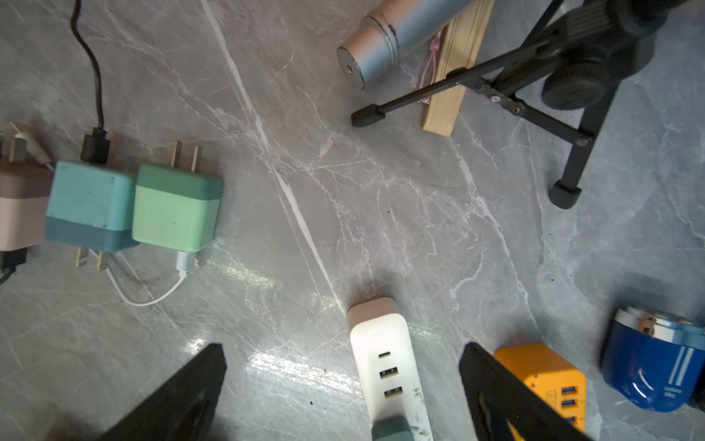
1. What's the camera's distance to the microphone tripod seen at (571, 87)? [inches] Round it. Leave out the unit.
4
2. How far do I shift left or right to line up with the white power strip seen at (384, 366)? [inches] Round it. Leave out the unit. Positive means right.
+1
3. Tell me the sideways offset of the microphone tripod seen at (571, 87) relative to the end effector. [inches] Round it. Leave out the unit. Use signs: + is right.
+4
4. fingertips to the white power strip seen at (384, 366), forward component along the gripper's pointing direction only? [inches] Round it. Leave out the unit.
2
